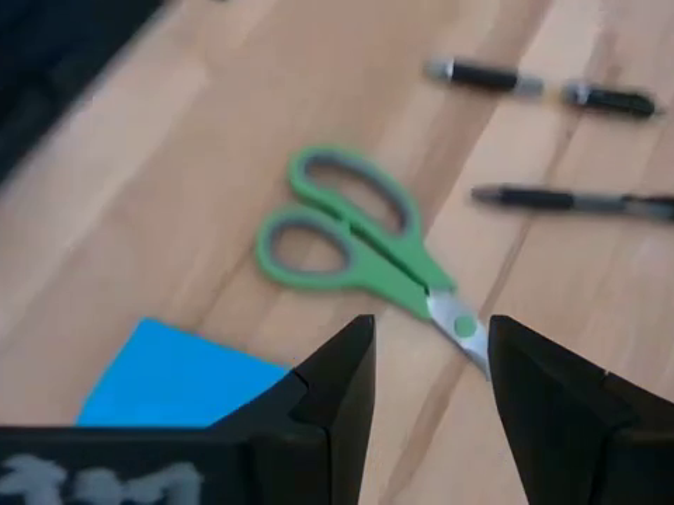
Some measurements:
Imagine arms parked at each side of the frame. Which arm, left or right, would need to stretch less to reach the dark pen at x=667, y=208? Right
Suppose the green-handled scissors at x=392, y=268 is pushed on its left side, camera view. Does it slide toward the dark pen at x=667, y=208? Yes
